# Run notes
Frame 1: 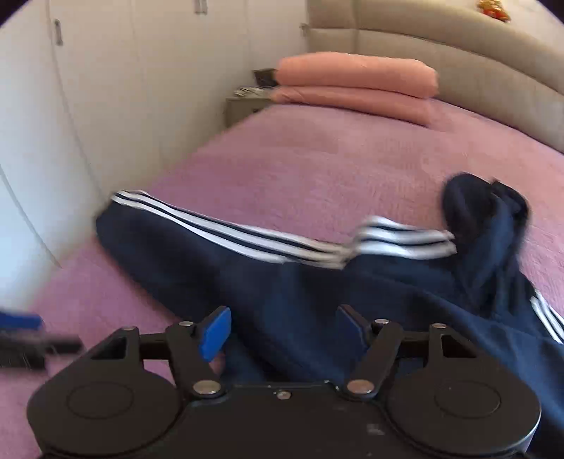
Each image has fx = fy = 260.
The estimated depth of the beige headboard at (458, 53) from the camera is 805 millimetres.
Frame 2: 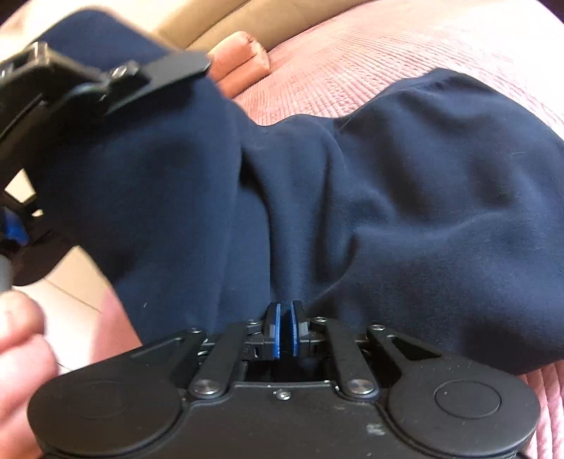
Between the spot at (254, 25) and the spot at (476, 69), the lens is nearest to the spot at (476, 69).
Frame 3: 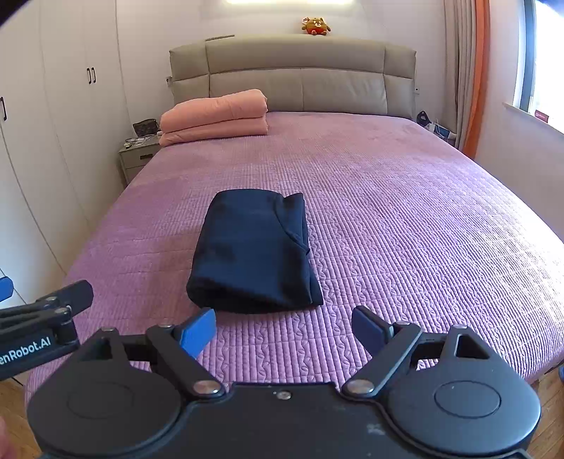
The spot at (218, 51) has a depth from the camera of 1370 millimetres.
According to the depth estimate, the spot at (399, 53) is 1427 millimetres from the camera.
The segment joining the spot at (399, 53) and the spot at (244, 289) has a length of 2010 millimetres.
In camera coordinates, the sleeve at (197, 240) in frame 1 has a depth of 341 millimetres.
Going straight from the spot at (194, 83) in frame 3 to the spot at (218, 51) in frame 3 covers 282 millimetres.
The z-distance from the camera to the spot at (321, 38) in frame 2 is 817 millimetres.
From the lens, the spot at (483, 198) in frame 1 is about 330 millimetres away.
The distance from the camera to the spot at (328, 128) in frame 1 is 658 millimetres.
